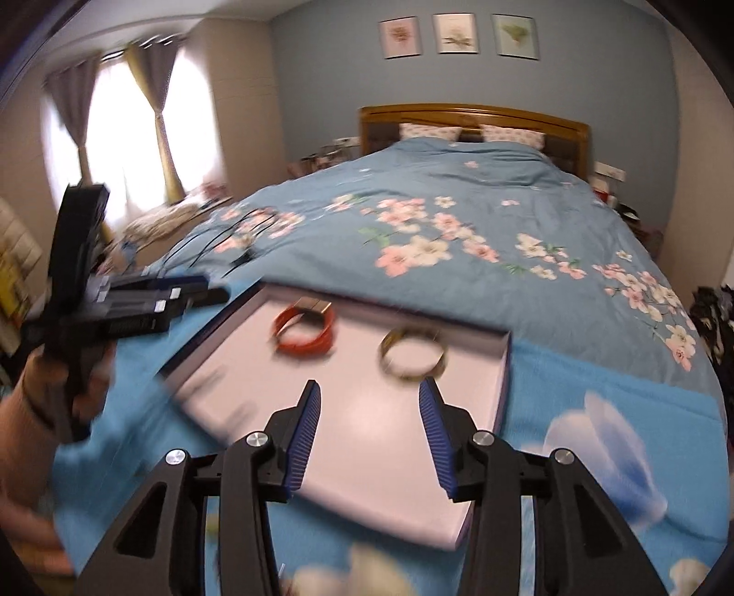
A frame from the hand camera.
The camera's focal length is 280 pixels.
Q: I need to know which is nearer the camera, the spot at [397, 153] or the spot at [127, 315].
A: The spot at [127, 315]
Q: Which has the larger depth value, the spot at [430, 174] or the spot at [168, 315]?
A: The spot at [430, 174]
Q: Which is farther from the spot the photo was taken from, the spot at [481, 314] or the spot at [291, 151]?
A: The spot at [291, 151]
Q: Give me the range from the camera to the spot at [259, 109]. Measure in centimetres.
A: 201.0 cm
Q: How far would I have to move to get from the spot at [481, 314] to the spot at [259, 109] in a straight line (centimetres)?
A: 283.4 cm
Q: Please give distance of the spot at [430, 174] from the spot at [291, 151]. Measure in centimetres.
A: 213.9 cm
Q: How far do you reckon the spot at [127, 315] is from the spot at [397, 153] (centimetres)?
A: 178.8 cm
